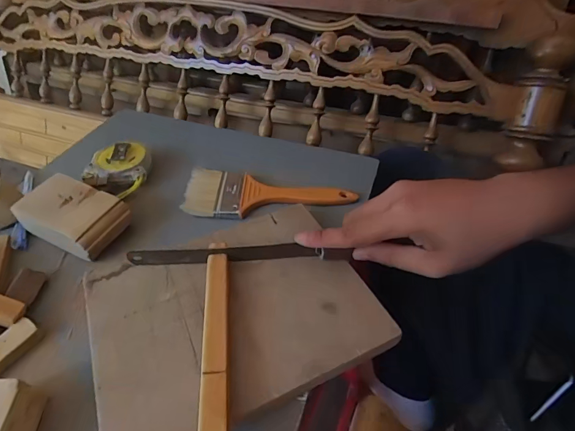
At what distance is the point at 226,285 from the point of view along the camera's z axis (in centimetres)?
29.9

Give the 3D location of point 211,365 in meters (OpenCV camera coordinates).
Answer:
(-0.052, 0.102, 0.254)

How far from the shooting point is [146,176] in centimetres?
43.1

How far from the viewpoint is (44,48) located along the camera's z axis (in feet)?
2.94

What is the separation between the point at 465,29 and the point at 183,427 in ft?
2.43

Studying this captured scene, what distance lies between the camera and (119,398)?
0.25 m

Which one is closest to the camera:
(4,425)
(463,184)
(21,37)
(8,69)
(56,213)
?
(4,425)

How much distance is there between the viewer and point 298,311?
29.9 cm

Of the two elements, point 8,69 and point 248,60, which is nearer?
point 248,60

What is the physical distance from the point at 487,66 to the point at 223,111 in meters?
0.54

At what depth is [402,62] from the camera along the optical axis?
2.245 feet

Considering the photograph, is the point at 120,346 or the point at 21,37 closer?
the point at 120,346

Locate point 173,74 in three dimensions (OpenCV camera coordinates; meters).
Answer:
(-0.310, -0.382, 0.959)

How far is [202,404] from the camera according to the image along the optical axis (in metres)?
0.24

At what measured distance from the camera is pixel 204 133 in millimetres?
506

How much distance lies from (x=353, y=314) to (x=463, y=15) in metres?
0.61

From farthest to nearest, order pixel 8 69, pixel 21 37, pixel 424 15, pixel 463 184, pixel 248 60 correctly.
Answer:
pixel 8 69
pixel 21 37
pixel 248 60
pixel 424 15
pixel 463 184

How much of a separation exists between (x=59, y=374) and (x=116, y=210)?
14.8 cm

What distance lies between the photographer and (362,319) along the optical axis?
0.30m

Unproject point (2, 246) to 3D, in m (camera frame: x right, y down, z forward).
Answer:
(-0.283, 0.031, 0.348)

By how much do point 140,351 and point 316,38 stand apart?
65.2 centimetres

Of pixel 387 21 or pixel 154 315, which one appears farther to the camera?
pixel 387 21

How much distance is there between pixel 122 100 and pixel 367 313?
0.94 metres
